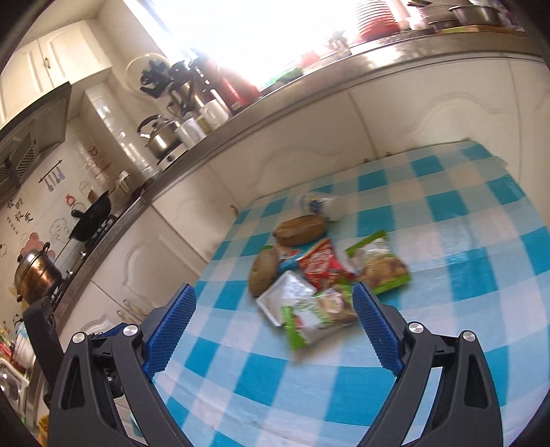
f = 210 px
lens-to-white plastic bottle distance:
307 millimeters
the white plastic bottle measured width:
34 millimeters
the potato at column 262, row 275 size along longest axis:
76 millimeters
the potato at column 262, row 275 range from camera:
286 millimeters
